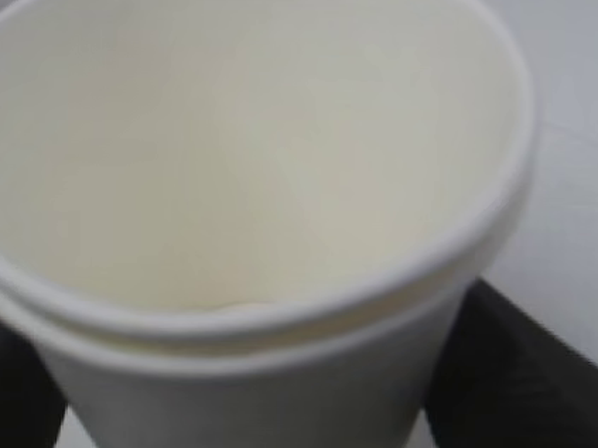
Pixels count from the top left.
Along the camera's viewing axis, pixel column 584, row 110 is 22.3 centimetres out.
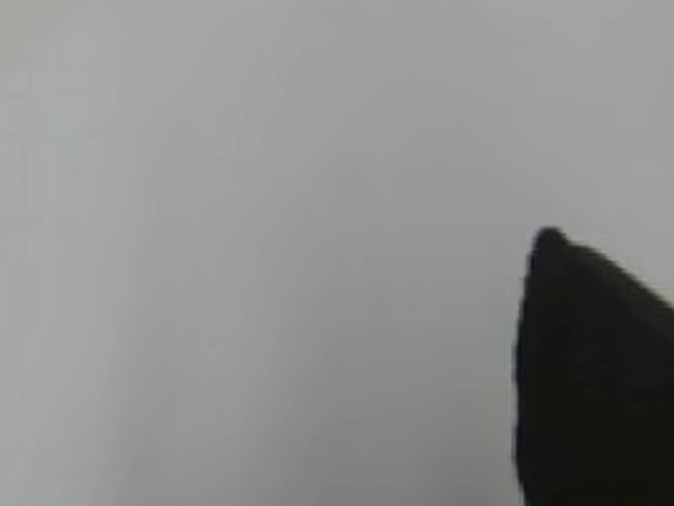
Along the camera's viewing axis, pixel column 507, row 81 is 39.0 centimetres out.
